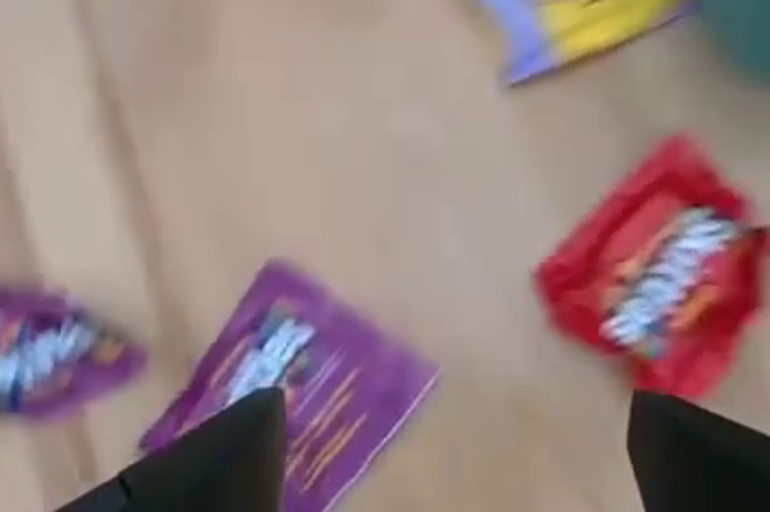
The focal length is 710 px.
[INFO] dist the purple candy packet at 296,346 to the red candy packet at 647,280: 12.2 cm
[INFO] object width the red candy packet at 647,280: 6.4 cm
